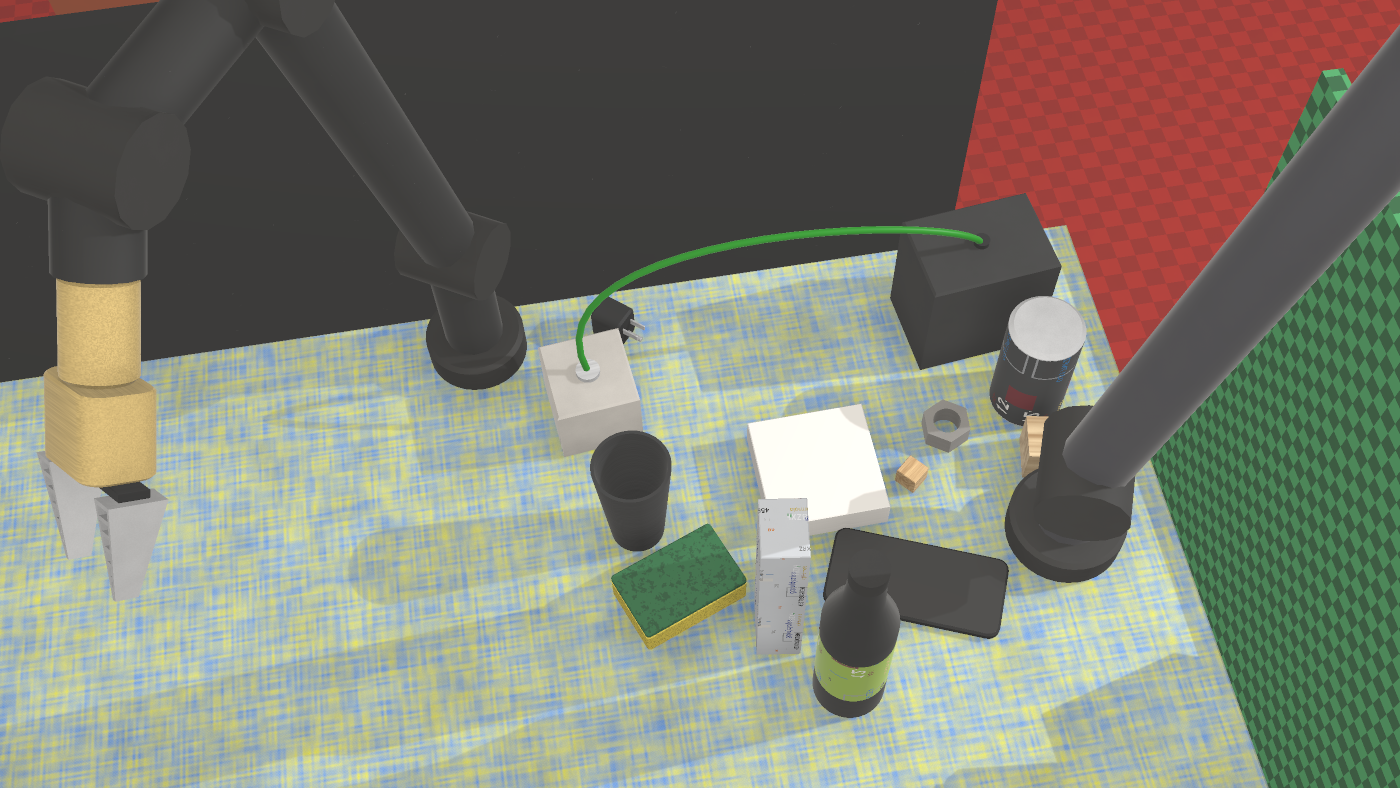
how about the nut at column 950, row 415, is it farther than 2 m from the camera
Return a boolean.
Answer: false
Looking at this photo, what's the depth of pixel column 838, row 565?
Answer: 1.34 m
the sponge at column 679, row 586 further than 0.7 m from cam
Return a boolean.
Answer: true
